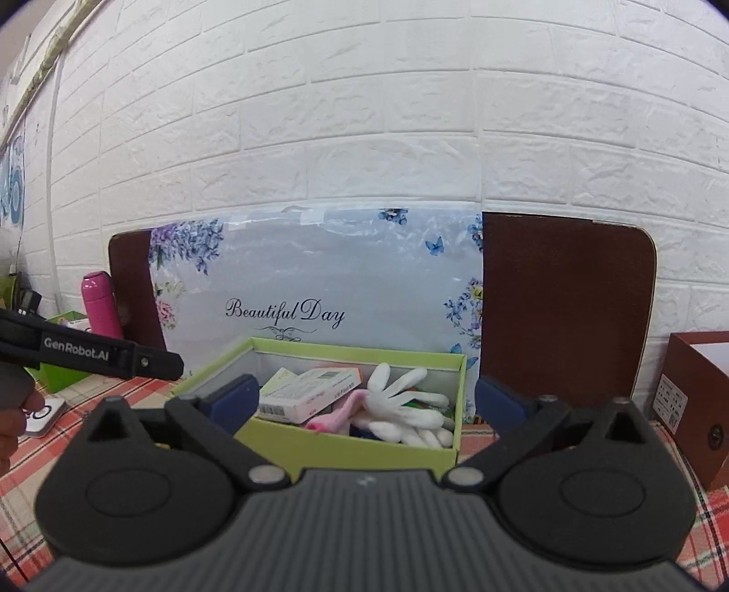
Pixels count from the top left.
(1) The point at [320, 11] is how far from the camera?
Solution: I'd say 326 mm.
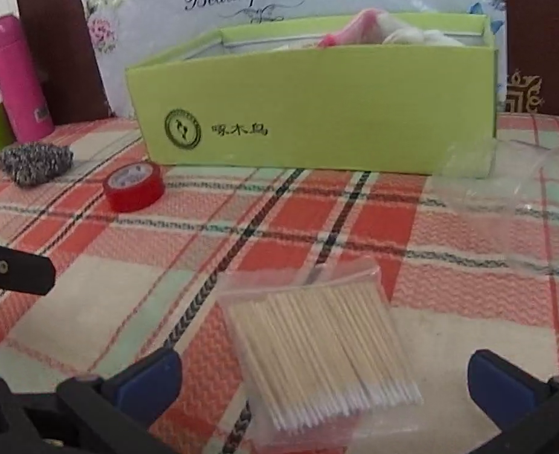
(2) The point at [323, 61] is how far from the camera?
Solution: I'd say 270 mm.
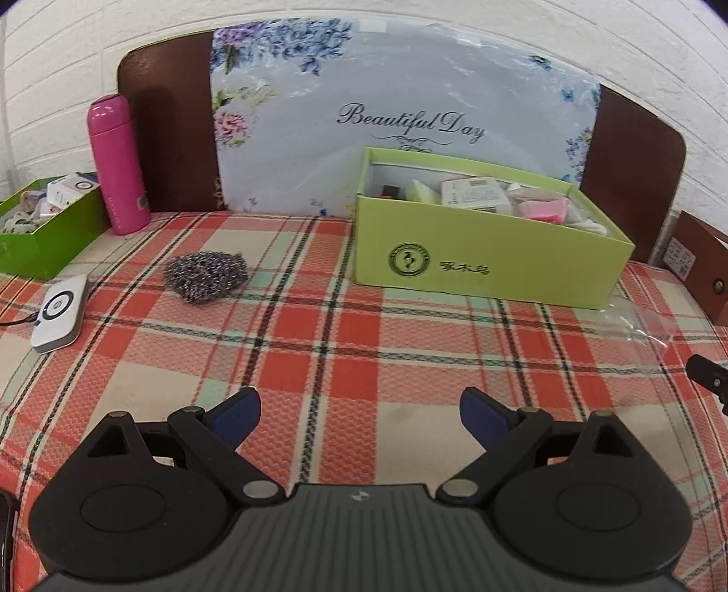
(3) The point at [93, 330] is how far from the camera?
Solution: I'd say 238 mm.
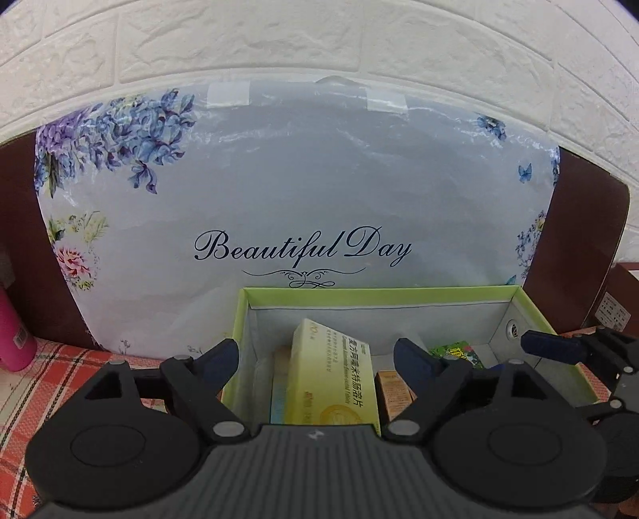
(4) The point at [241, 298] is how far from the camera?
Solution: I'd say 234 mm.
